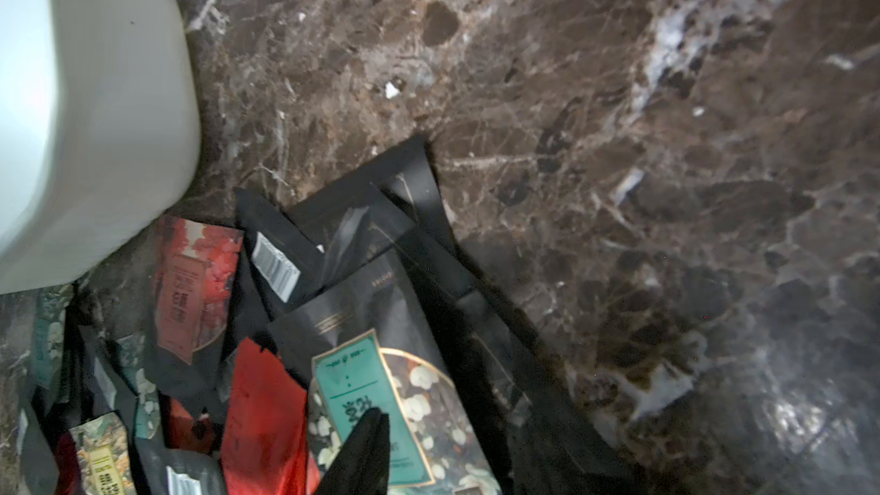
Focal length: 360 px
Q1. In this camera frame, is the white storage box at (52, 110) above or below where the gripper is pointing, i.e. should it move up or down?
A1. Shift up, then it points at the white storage box at (52, 110).

Q2. I'm aiming for the white storage box at (52, 110): left or right from here?
A2. Left, judging by the image.

Q3. Compute the depth of the white storage box at (52, 110) in camera coordinates. Measure in cm.
A3. That's 14.4cm.

Q4. Measure the gap from the fingertips to the teal-labelled tea bag at (362, 384). Measure in cm.
A4. 4.4cm in a straight line.

